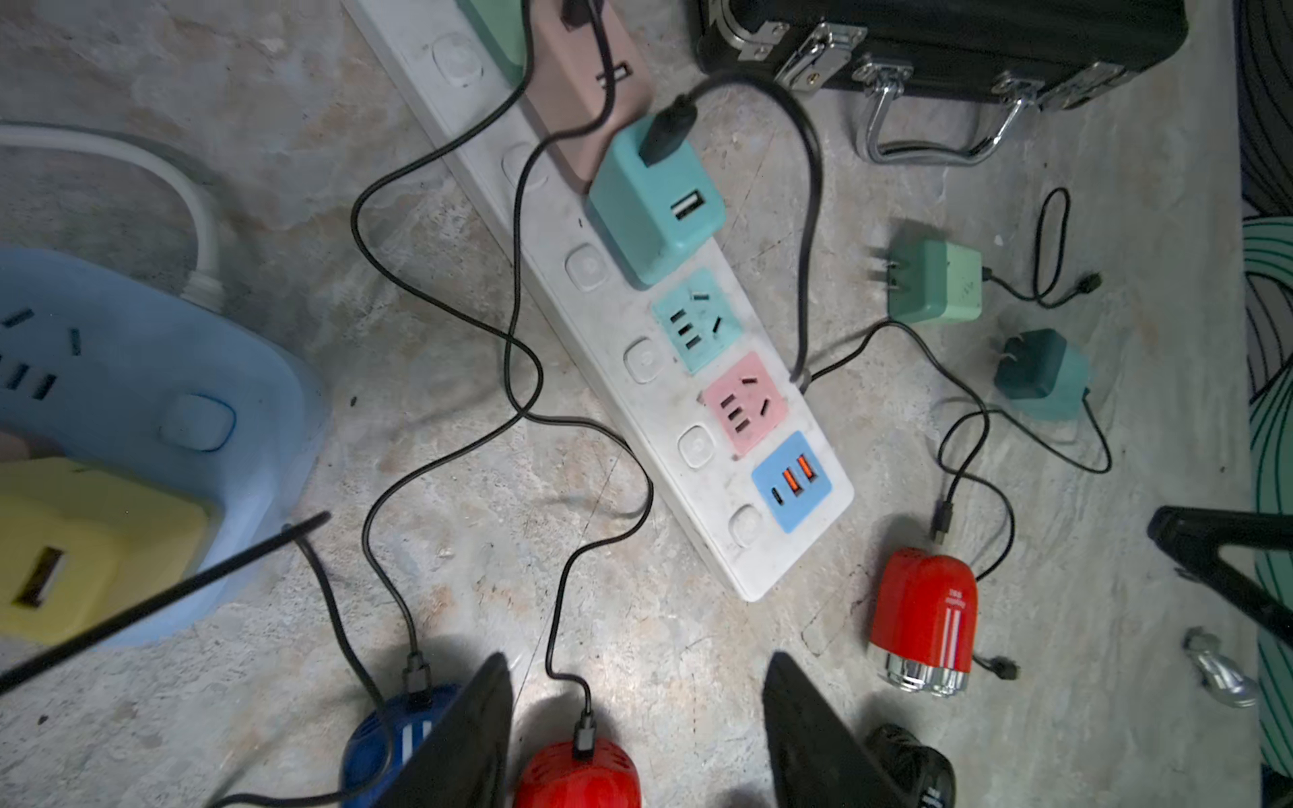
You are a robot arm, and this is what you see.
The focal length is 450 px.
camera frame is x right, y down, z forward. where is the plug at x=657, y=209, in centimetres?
(0.6, -6.0, 14.4)

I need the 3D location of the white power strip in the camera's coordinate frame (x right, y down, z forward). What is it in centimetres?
(-8.0, -12.9, 16.6)

